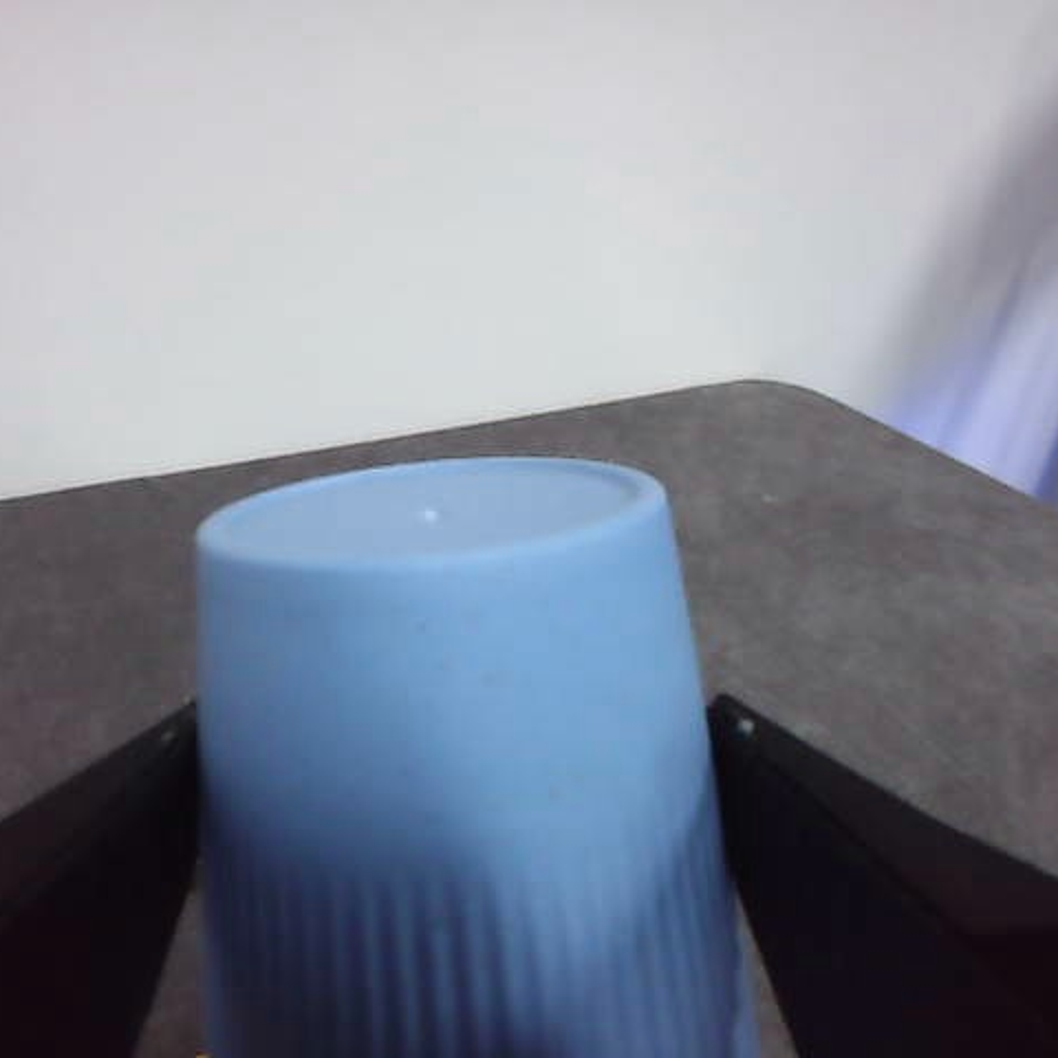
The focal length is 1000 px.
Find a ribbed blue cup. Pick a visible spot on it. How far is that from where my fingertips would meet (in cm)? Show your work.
Where the fingertips would meet: at (458, 732), depth ≈ 13.3 cm
Ribbed blue cup: at (466, 847), depth ≈ 9.6 cm
Ahead = object depth − fingertip depth = 9.6 − 13.3 = -3.7 cm
Right of the fingertips ≈ 0.1 cm
Down from the fingertips ≈ 0.4 cm
Distance = √(ahead² + right² + down²) = √((-3.7)² + 0.1² + 0.4²) = 3.7 cm
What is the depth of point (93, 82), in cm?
50.1
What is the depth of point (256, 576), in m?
0.100
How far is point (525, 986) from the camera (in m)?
0.097
